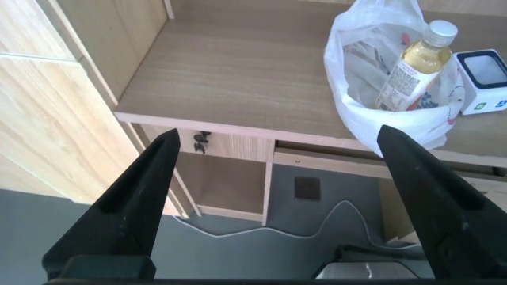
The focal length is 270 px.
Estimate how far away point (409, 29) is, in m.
0.525
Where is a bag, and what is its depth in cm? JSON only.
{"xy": [381, 24], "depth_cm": 55.1}
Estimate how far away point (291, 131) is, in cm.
47.0
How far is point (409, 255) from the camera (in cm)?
100.2
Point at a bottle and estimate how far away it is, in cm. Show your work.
Location: (425, 58)
Endpoints: (400, 56), (434, 79)
Size in pixels = √((434 - 400)² + (79 - 56)²) = 41 px
True size ≈ 6.1 cm
Depth = focal length · true size / size in pixels = 270 · 6.1 / 41 = 40.2 cm
